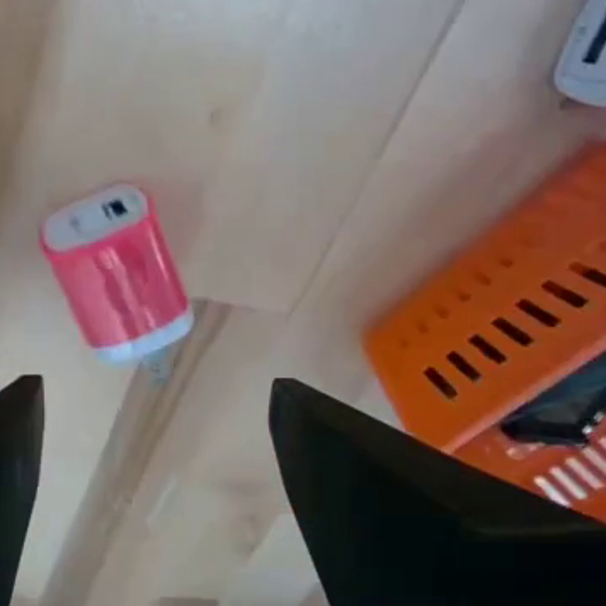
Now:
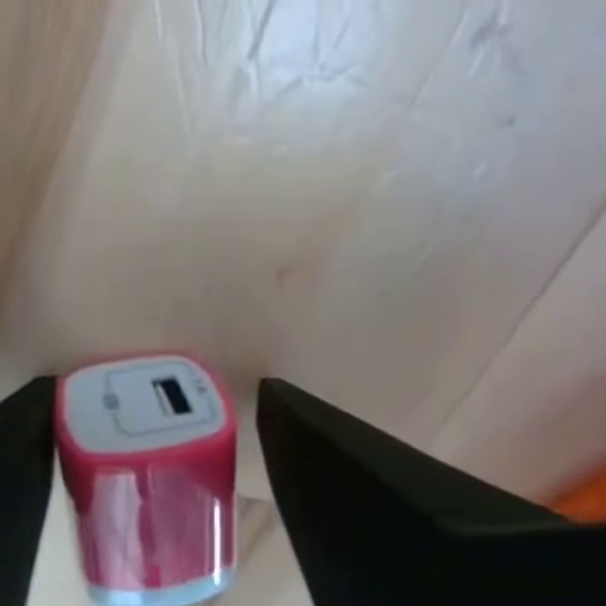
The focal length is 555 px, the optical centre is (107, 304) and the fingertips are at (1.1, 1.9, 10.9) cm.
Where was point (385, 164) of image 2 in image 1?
[283, 24]
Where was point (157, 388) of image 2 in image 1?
[105, 207]
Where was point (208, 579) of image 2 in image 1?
[175, 323]
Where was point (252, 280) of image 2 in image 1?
[192, 122]
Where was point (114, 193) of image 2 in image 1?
[92, 58]
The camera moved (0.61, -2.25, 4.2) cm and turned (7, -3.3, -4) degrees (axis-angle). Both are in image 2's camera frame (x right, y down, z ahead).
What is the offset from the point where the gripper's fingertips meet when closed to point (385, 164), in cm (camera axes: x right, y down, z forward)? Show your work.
Same point in image 1: (283, 24)
Lens distortion: small
With the camera's turn undone = (283, 24) rotated by (-7, 3.3, 4) degrees = (325, 113)
Disparity in x = 325 - 385 = -60 px
Pixels from centre = 325 - 107 = 218 px
Depth = (focal length · move right - pixels from centre · move ahead) / disparity = (555 · 0.61 - 218 · 4.2) / (-60) = (338.55 - 915.6) / (-60) = -577.05 / (-60) = 9.6 cm
Right of the camera = (x - centre x) · depth / focal length = (385 - 107) · 9.6 / 555 = 4.8 cm
Down from the camera = (y - centre y) · depth / focal length = (164 - 304) · 9.6 / 555 = -2.4 cm
Offset = (right, down, depth) - fingertips = (4.8, -2.4, 9.6) - (1.1, 1.9, 10.9) = (3.7, -4.3, -1.3) cm
Is that point where the fingertips would close? no
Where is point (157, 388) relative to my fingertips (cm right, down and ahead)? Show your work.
Same point in image 1: (105, 207)
Lens distortion: small
With the camera's turn undone = (105, 207) rotated by (-7, 3.3, 4) degrees = (141, 277)
Disparity in y = 277 - 388 = -111 px
Pixels from centre = 277 - 304 = -27 px
Depth = (focal length · move down - pixels from centre · move ahead) / disparity = (555 · (-2.25) - (-27) · 4.2) / (-111) = (-1248.75 - (-113.4)) / (-111) = -1135.35 / (-111) = 10.2 cm
Right of the camera = (x - centre x) · depth / focal length = (157 - 107) · 10.2 / 555 = 0.9 cm
Down from the camera = (y - centre y) · depth / focal length = (388 - 304) · 10.2 / 555 = 1.5 cm
Offset = (right, down, depth) - fingertips = (0.9, 1.5, 10.2) - (1.1, 1.9, 10.9) = (-0.2, -0.4, -0.7) cm
Is that point where the fingertips would close? yes
